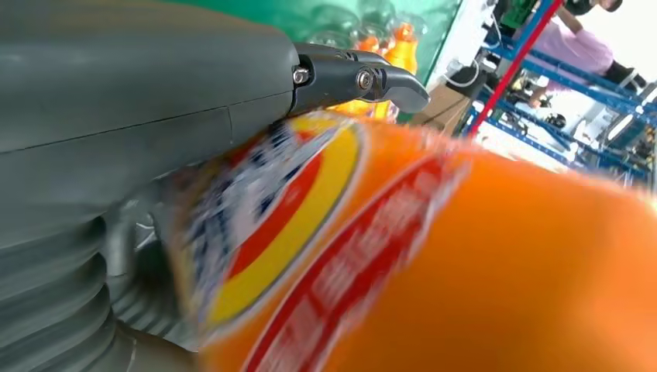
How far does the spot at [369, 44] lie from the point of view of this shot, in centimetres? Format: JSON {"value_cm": 42.7}
